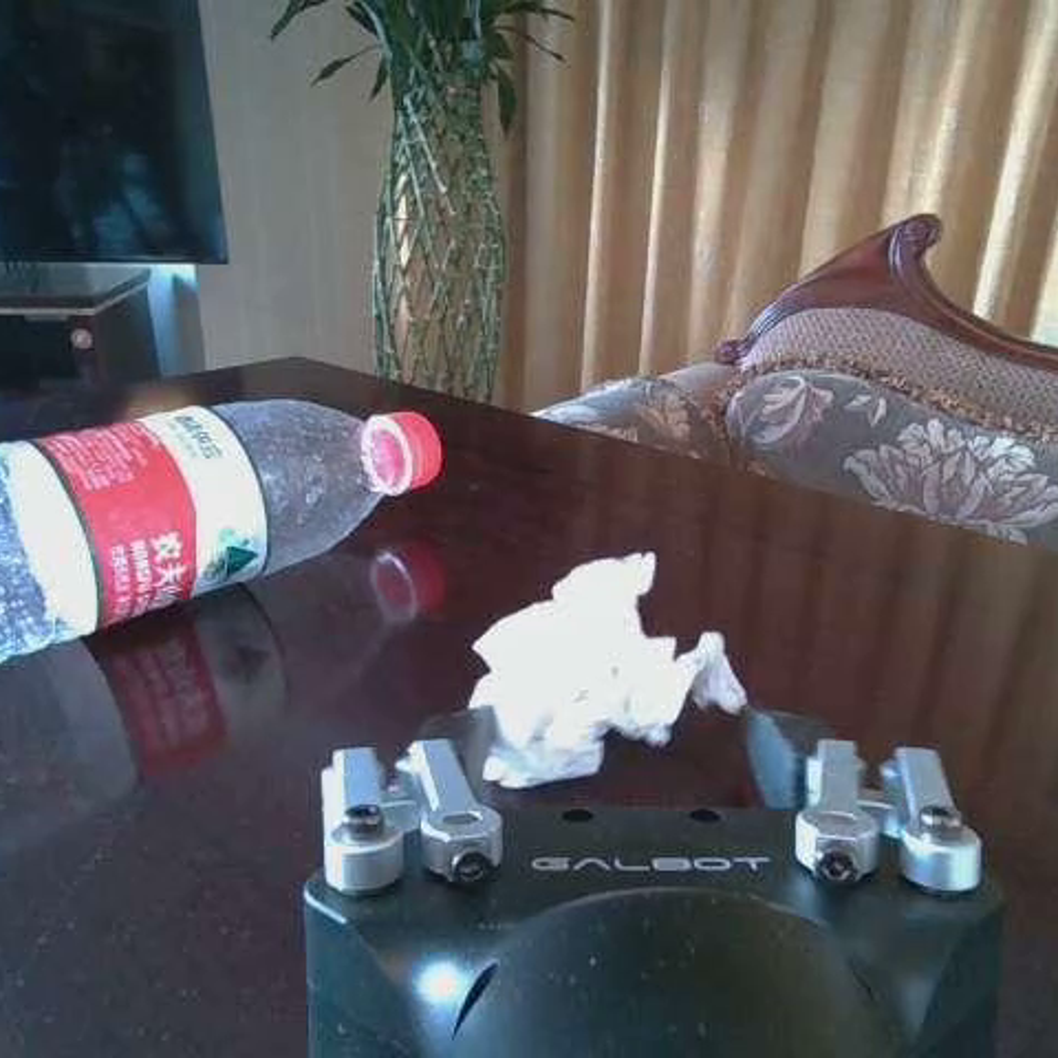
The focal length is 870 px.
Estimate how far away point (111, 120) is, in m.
1.929
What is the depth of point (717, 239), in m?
2.275
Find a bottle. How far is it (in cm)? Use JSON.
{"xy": [23, 545], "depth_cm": 23.9}
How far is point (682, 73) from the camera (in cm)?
217.6
